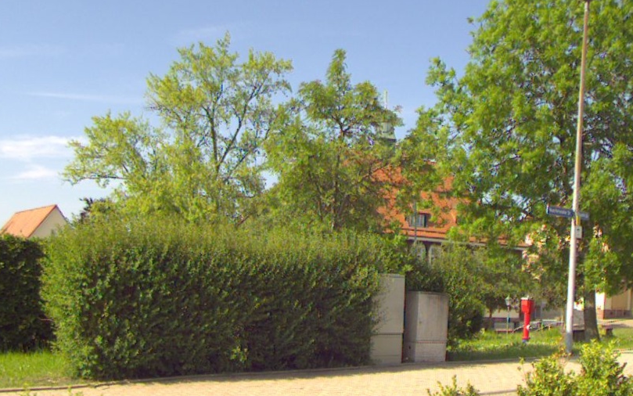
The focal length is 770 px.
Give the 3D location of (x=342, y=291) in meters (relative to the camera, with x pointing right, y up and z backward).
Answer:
(0.41, -1.46, -12.42)

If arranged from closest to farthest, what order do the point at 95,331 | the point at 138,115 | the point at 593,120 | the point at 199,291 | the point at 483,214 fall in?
the point at 95,331 < the point at 199,291 < the point at 483,214 < the point at 593,120 < the point at 138,115

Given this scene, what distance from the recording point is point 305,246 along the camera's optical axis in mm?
11951

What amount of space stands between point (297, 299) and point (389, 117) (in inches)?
144

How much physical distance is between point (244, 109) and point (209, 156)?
14.4 feet

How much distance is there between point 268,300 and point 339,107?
3802 millimetres

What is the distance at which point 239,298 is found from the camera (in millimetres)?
11111

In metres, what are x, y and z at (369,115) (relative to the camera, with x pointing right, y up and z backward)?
(0.90, 1.37, -13.65)

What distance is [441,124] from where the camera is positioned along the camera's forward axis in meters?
23.1

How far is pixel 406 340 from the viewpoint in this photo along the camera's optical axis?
13.5m

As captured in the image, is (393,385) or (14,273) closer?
(393,385)

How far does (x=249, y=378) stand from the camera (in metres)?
10.6

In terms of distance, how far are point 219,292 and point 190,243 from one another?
791 millimetres

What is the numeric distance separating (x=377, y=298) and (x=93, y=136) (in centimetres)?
3136

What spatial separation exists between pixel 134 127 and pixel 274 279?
3471 centimetres

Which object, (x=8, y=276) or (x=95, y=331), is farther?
(x=8, y=276)

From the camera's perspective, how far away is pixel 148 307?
1029 cm

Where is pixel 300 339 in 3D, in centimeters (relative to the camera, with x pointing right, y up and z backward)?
(-24, -208, -1167)

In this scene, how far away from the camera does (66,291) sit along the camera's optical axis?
32.8ft

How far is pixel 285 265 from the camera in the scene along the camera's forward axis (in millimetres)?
11735

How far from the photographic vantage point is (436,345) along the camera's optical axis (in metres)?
13.8

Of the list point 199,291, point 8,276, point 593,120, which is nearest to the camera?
point 199,291
